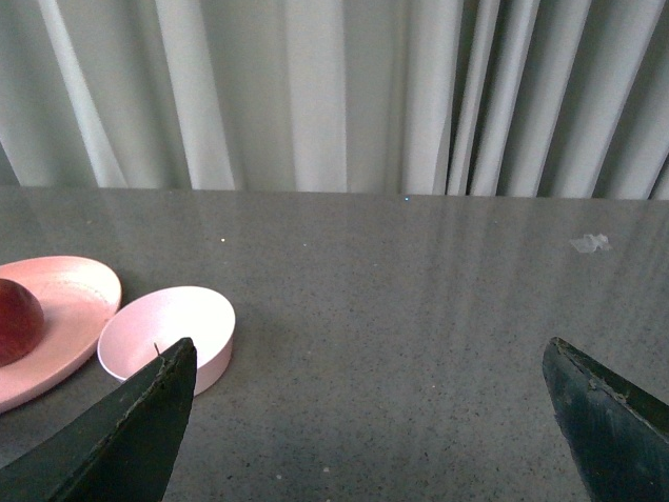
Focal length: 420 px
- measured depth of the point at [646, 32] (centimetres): 53.4
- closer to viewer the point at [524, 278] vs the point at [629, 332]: point at [629, 332]
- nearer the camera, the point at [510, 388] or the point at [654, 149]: point at [510, 388]
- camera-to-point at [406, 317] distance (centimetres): 45.3
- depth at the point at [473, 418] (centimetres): 34.8
